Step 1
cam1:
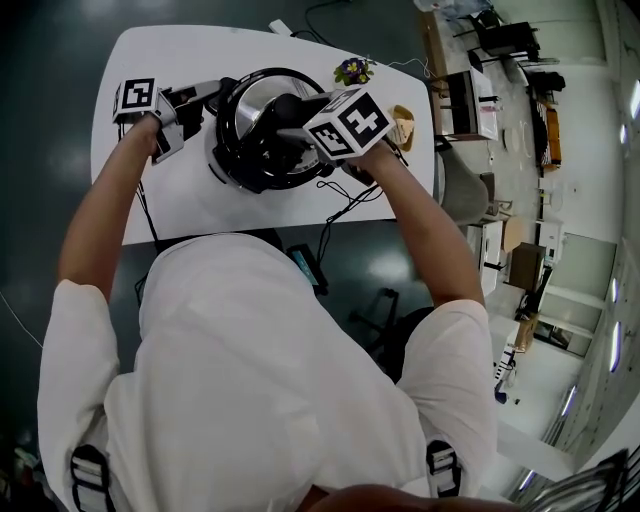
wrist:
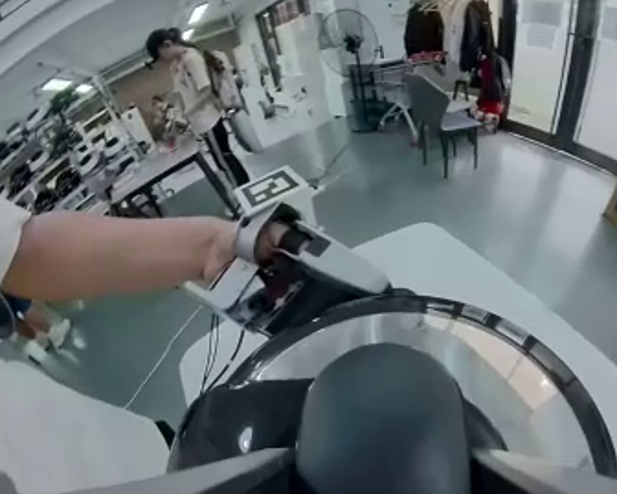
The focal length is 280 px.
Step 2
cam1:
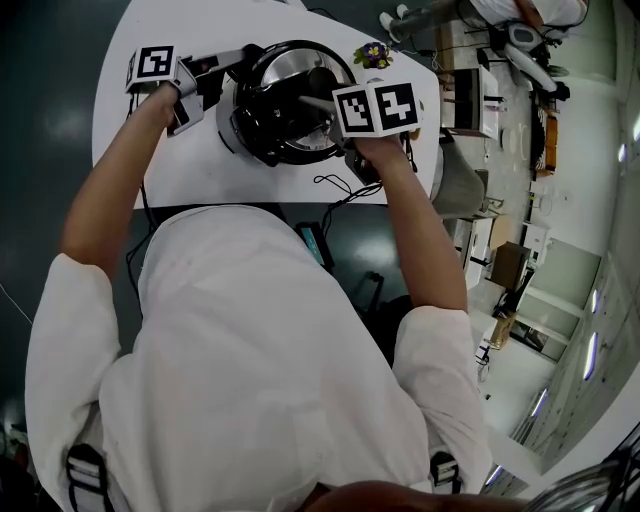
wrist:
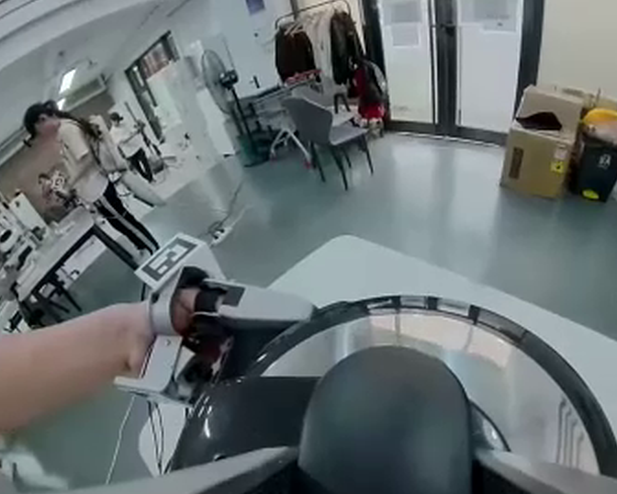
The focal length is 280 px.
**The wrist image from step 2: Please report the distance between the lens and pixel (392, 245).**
1.81 metres.

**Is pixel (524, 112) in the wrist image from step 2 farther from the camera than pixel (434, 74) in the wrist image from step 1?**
Nope.

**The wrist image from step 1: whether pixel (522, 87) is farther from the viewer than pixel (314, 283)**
Yep.

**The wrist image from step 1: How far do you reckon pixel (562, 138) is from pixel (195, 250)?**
3.42 metres.

